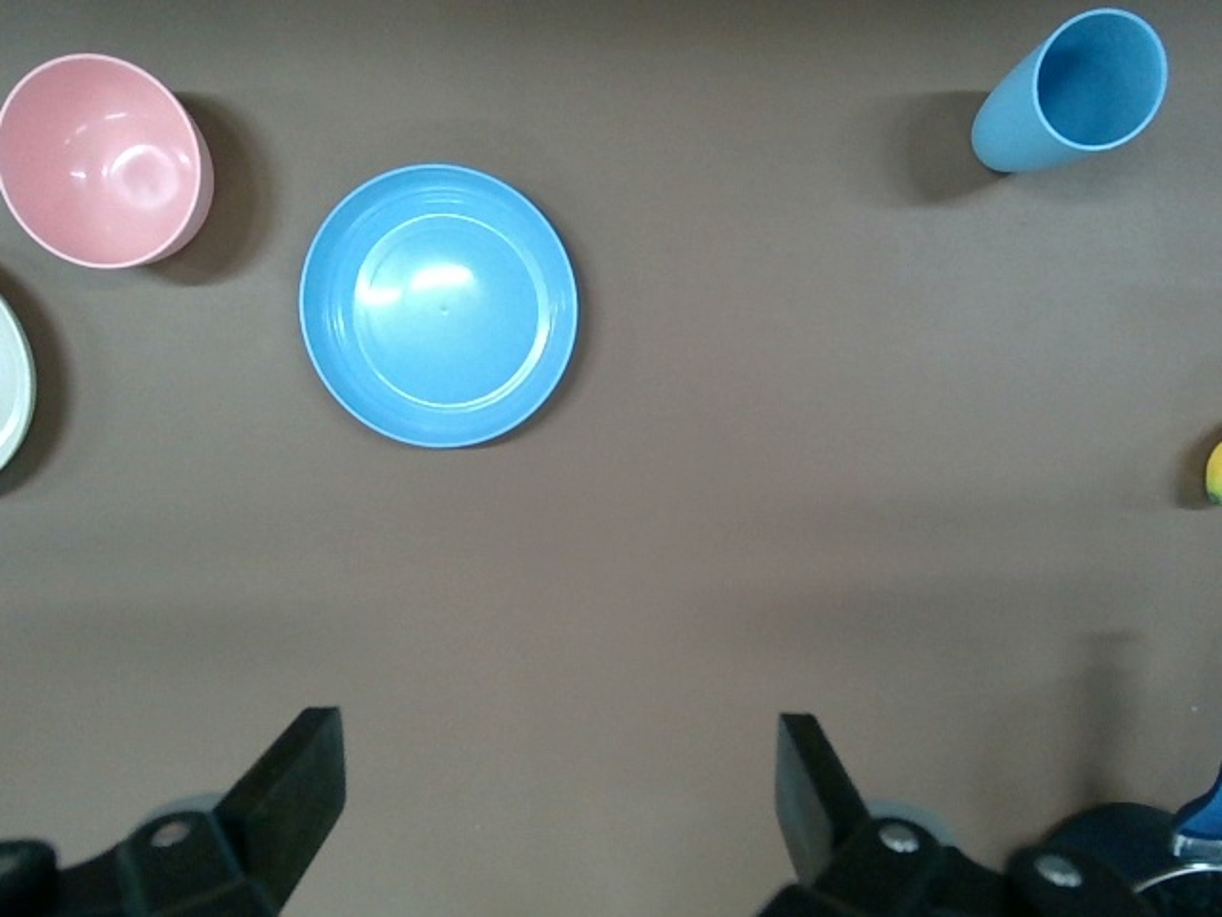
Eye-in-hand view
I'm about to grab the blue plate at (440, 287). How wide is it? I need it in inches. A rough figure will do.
The blue plate at (440, 287) has a width of 8 inches.
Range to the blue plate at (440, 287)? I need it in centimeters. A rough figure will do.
The blue plate at (440, 287) is at a depth of 54 centimeters.
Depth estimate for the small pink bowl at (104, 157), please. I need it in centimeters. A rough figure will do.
The distance from the camera to the small pink bowl at (104, 157) is 52 centimeters.
